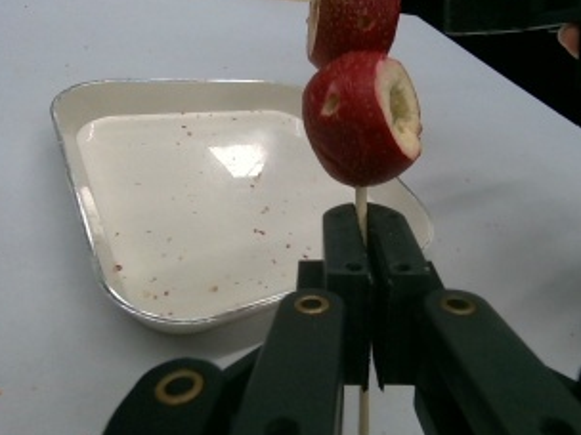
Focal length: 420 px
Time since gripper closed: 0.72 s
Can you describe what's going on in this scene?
A dark gripper is holding a thin wooden stick with pieces of red-skinned fruit, which look like apple, threaded onto it. Behind it, a shallow white tray with small reddish-brown specks in it sits on a pale surface. Part of a dark object and a bit of a fingertip can be seen at the upper right.

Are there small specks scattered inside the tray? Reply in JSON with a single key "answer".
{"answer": "yes"}

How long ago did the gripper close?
0.72 s ago

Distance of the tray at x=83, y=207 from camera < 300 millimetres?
yep

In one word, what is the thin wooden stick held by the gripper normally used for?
Skewering

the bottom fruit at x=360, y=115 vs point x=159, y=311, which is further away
point x=159, y=311

